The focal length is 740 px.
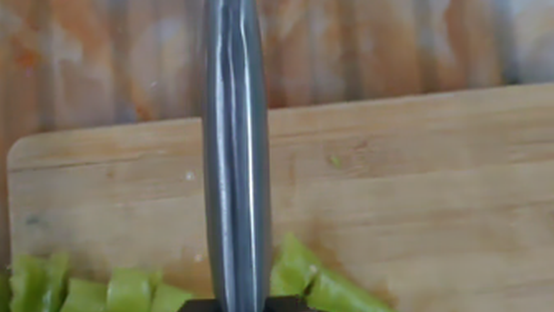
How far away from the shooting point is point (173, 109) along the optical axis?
386mm

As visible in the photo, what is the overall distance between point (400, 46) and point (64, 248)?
0.200 metres

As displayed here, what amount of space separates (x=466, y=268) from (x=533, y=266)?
0.106 ft

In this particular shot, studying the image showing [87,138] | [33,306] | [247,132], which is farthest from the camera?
[87,138]

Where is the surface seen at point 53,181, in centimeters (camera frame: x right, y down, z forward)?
(-11.0, 1.3, 36.5)

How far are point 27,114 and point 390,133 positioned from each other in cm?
18.8

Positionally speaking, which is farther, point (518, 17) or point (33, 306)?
point (518, 17)

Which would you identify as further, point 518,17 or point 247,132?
point 518,17

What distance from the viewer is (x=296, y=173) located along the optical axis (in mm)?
368

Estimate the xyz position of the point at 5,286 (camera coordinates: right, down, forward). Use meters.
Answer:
(-0.132, 0.063, 0.362)

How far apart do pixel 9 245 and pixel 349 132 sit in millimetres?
182

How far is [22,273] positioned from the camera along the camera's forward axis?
1.132 feet

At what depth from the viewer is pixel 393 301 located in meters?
0.365

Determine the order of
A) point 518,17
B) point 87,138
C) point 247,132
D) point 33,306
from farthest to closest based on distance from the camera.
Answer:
point 518,17 → point 87,138 → point 33,306 → point 247,132

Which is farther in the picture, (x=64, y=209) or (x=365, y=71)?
(x=365, y=71)

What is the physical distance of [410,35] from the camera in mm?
392

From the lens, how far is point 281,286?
0.347 meters

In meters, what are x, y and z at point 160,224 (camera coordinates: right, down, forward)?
(-0.057, 0.033, 0.364)

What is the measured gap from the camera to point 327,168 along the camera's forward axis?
1.211 ft

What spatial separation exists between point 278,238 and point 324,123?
0.061 meters

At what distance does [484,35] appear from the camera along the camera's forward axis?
1.288 ft

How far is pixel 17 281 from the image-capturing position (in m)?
0.344
